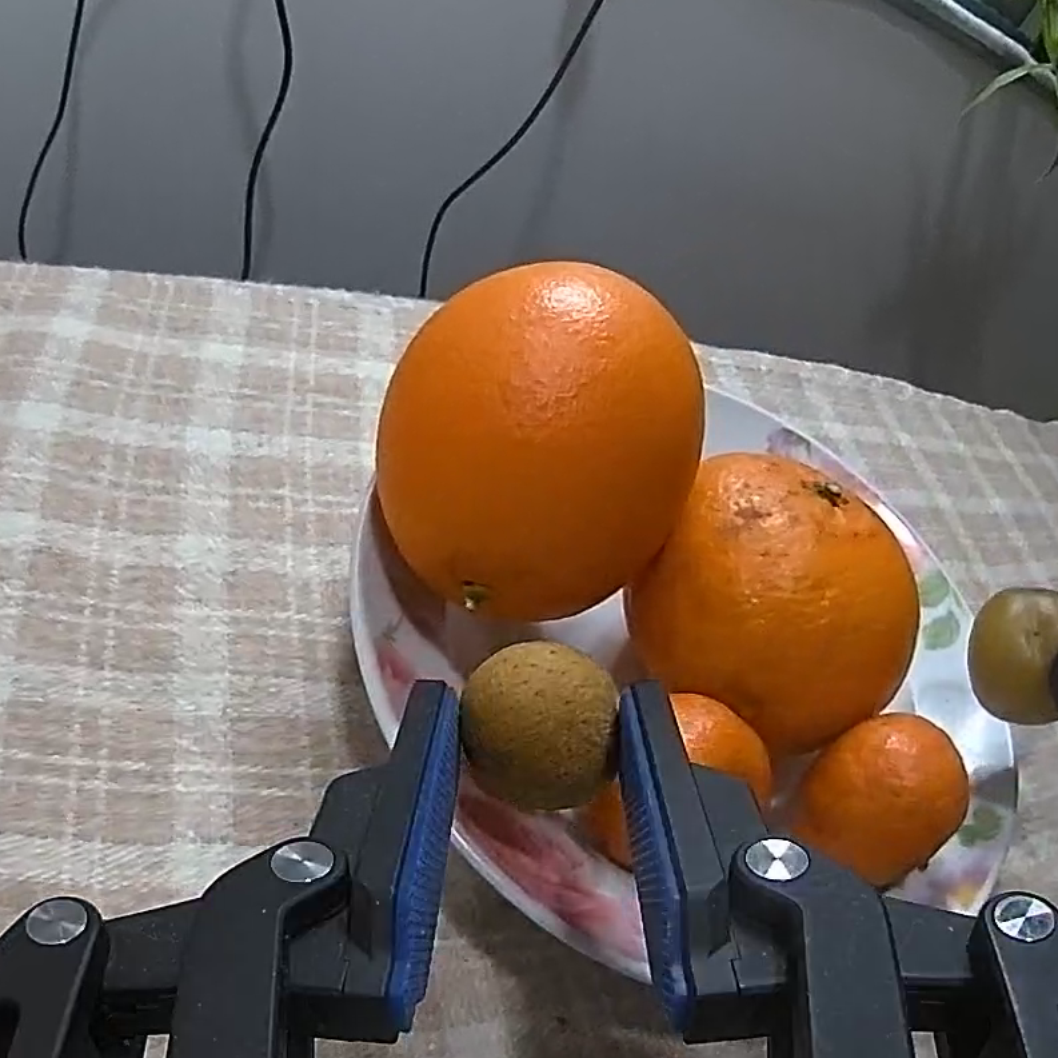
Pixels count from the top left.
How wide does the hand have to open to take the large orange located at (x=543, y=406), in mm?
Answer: 61
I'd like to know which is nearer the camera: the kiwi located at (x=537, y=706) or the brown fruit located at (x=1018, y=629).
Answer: kiwi
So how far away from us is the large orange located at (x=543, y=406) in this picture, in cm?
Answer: 14
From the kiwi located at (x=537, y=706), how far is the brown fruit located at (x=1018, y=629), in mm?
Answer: 117
